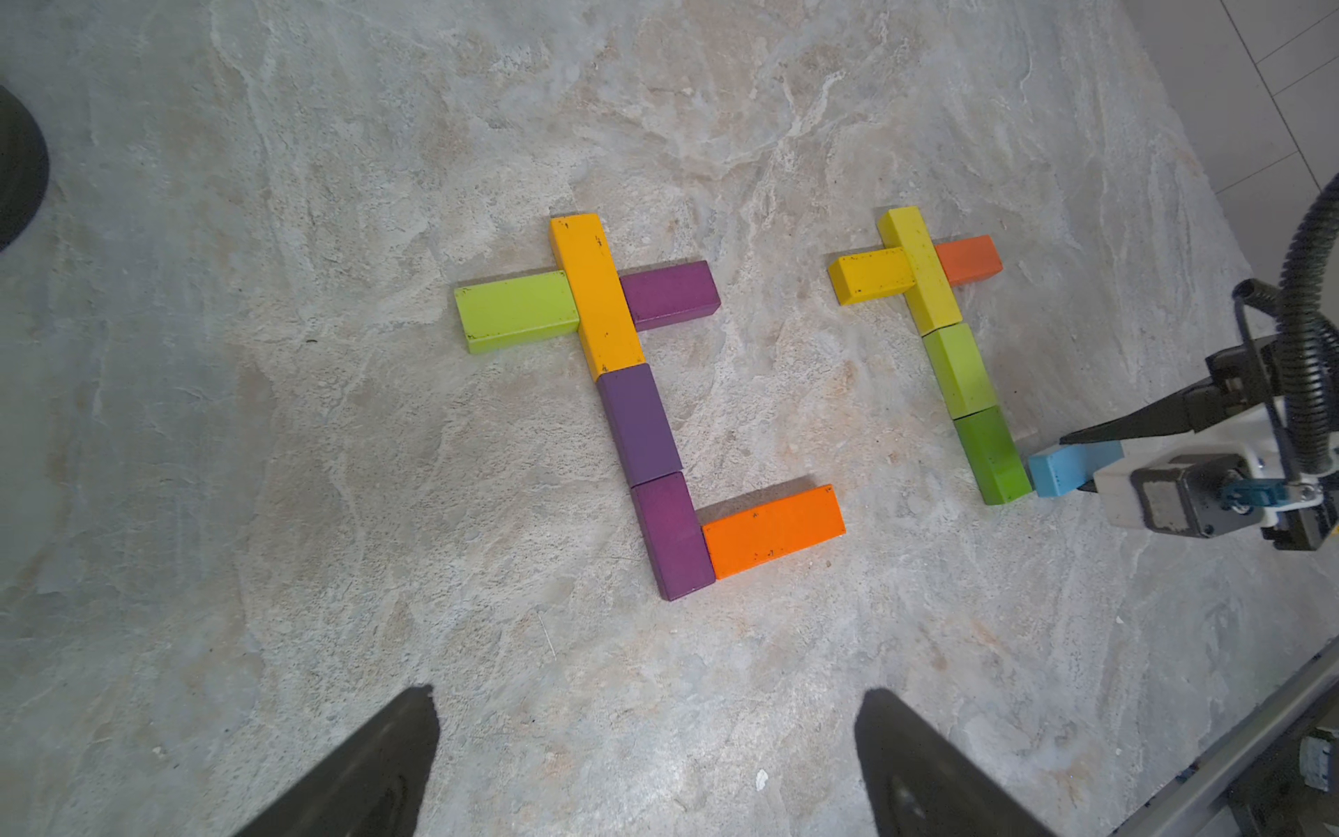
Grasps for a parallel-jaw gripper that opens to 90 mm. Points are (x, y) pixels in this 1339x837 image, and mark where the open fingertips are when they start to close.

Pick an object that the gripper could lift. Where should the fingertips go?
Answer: [[903, 351], [964, 304]]

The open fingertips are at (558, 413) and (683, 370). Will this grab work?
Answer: Yes

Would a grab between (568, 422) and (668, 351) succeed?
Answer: Yes

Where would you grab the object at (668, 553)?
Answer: [[591, 444], [674, 396]]

